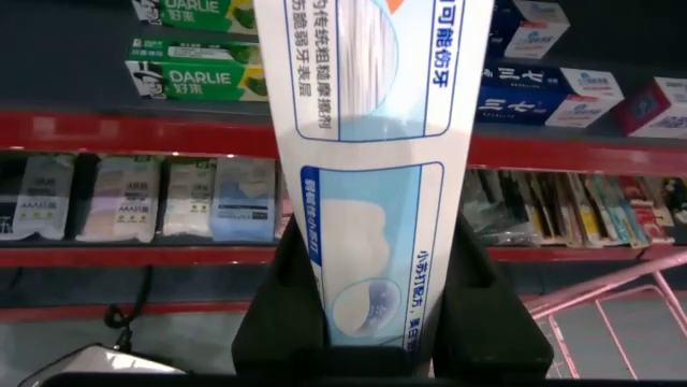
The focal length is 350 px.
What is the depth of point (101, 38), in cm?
36.9
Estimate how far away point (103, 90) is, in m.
0.34
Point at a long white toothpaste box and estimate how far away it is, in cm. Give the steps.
Location: (649, 116)
Edge pixels: (649, 84), (649, 137)
Span in pixels = 137 - 84 = 53 px
True span ~ 6.8 cm
Depth = focal length * true span / span in pixels = 350 * 6.8 / 53 = 44.9 cm
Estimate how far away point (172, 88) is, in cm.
33.6
